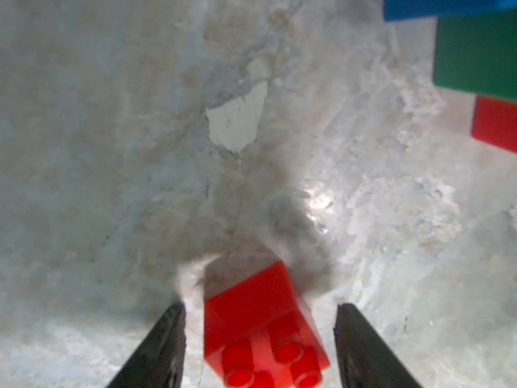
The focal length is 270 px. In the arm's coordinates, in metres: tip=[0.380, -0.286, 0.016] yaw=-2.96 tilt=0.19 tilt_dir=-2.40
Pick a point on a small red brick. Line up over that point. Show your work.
Small red brick: at (262, 335)
Going straight down, the gripper lands at: (259, 313)
Offset right in the image ≈ -0.001 m
Offset up in the image ≈ 0.005 m (as if seen from straight overhead; perspective puts the point's pixel below the landing spot)
Image right, in the arm's axes = (cos(yaw), sin(yaw)) = (cos(-2.96), sin(-2.96)) = (-0.984, -0.181)
Image up, in the arm's axes = (-sin(yaw), cos(yaw)) = (0.181, -0.984)
Move = offset right × image right + offset up × image up = -0.001 × (-0.984, -0.181) + 0.005 × (0.181, -0.984) = (0.002, -0.005) m
Goal = tip + move = (0.380, -0.286) + (0.002, -0.005) = (0.382, -0.291) m
Length of the move = √(0.002² + (-0.005)²) = 0.005 m
Lined up already (within 0.02 m)? 0.005 < 0.02, so yes
